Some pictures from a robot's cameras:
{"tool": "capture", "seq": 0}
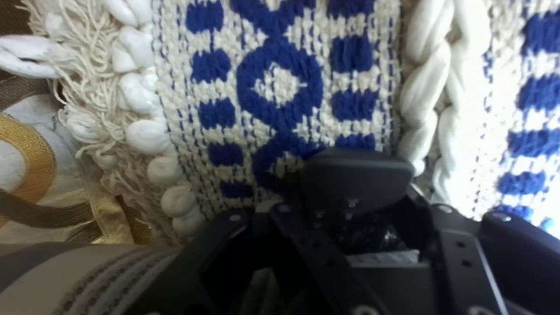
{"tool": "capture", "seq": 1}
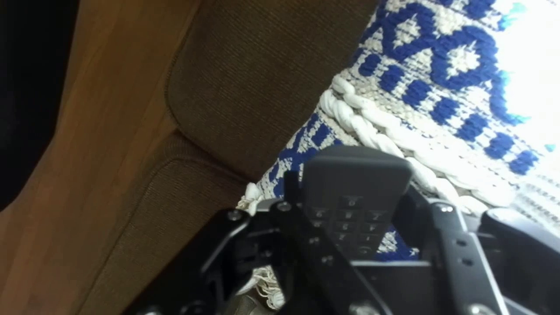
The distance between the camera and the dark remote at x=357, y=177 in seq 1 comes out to 5.2 inches.
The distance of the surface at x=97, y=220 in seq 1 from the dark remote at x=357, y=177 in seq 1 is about 46.8 inches.
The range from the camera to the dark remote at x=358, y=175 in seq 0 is 5.3 inches.
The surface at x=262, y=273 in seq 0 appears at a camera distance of 5.1 inches.
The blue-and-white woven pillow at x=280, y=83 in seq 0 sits 5.8 inches from the camera.
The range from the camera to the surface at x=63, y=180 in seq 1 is 41.6 inches.
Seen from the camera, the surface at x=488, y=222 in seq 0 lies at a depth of 4.6 inches.
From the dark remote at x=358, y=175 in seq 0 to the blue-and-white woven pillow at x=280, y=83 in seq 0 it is 2.1 inches.
